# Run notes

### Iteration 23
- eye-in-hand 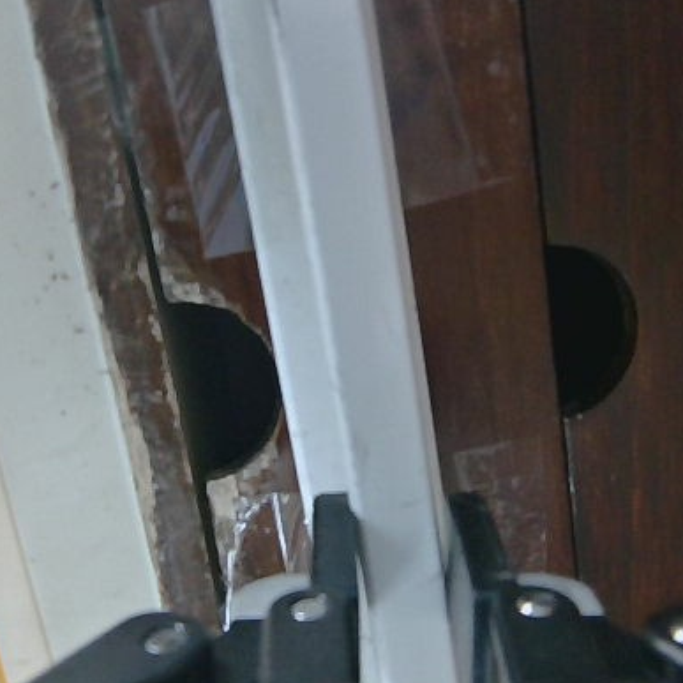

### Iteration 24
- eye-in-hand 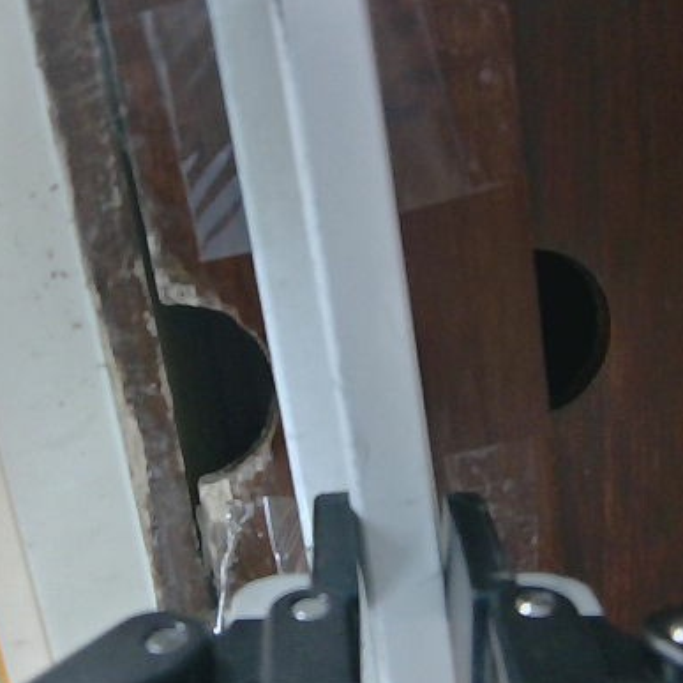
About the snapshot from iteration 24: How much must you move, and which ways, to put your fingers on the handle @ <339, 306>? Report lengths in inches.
0.5 in left, 1.8 in up, 0.6 in back
